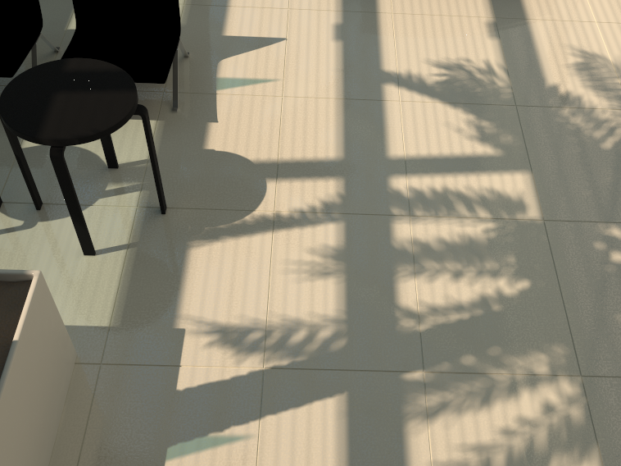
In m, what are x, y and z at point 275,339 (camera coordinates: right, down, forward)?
(-0.18, 0.56, 3.72)

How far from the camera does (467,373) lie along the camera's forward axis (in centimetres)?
360

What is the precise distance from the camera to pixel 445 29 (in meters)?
5.83

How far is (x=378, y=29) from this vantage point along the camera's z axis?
229 inches

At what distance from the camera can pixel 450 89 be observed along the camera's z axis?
17.4 ft

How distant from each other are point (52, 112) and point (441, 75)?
2.86m

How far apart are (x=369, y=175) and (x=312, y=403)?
1.72 meters

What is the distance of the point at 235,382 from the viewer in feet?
11.6

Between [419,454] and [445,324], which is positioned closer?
[419,454]

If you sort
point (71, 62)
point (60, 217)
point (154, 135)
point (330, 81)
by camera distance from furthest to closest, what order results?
point (330, 81) > point (154, 135) > point (60, 217) > point (71, 62)

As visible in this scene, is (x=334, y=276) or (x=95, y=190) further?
(x=95, y=190)

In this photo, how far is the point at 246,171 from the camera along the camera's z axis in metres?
4.63

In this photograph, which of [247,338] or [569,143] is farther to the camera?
[569,143]

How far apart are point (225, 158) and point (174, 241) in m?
0.77

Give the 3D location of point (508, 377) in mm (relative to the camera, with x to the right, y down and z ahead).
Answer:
(1017, 737, 3575)

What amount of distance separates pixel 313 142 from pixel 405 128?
65 centimetres

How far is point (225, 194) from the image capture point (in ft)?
14.7

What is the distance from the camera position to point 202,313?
3.83 metres

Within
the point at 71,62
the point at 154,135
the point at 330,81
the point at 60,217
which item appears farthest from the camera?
the point at 330,81

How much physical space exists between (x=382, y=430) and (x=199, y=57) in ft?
10.8

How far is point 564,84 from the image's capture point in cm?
536

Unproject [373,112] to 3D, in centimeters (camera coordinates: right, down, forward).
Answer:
(43, -81, 508)

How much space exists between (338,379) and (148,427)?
3.14 ft
